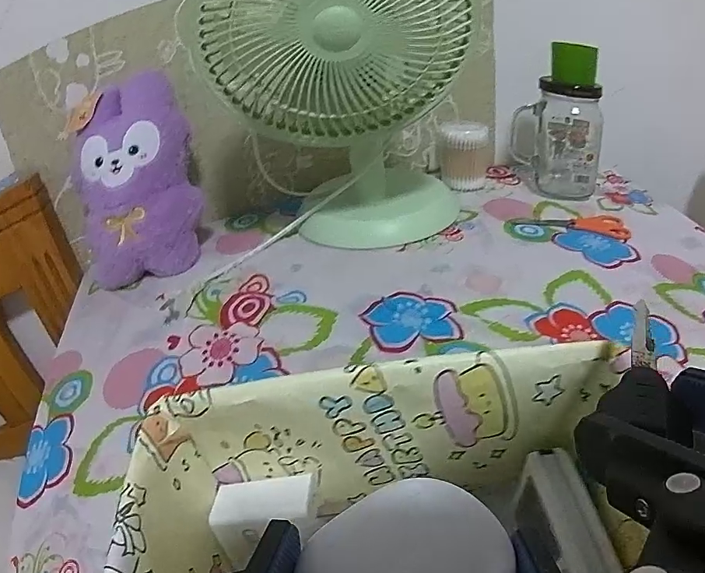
Is the surface at x=625, y=226 farther from the camera than the surface at x=43, y=451, or is it the other way around?

surface at x=625, y=226

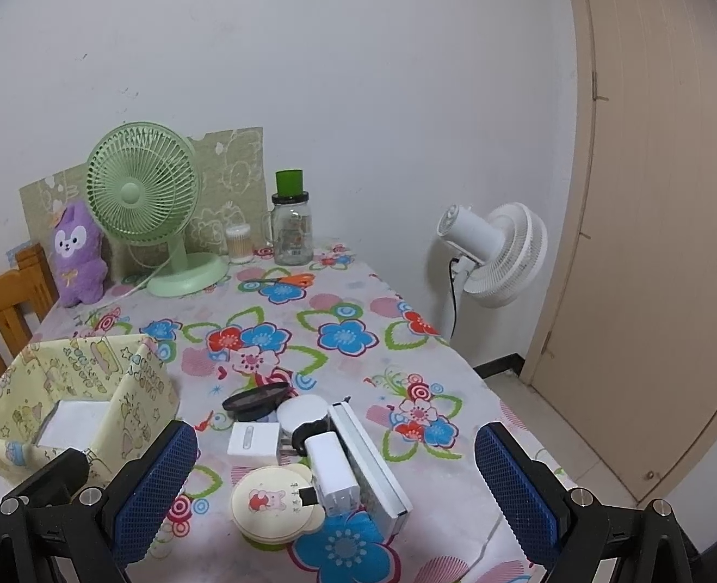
Is the surface at x=437, y=555 farther from the camera than the surface at x=162, y=412, or is it the other way around?

surface at x=162, y=412

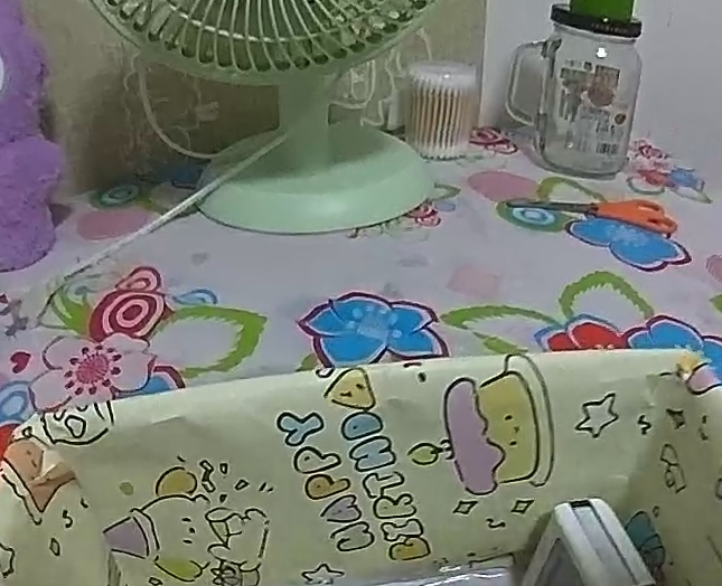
Is the surface at x=658, y=284 farther from the camera than the surface at x=578, y=94, or is it the other way around?

surface at x=578, y=94

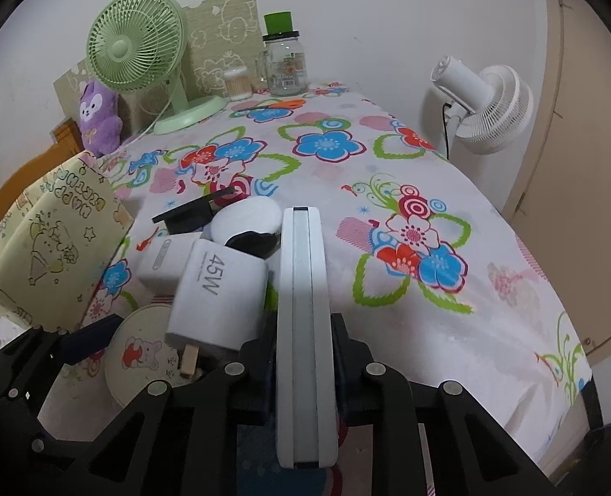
Is the surface at x=282, y=455 farther from the camera than the surface at x=419, y=86, or is it the other way around?

surface at x=419, y=86

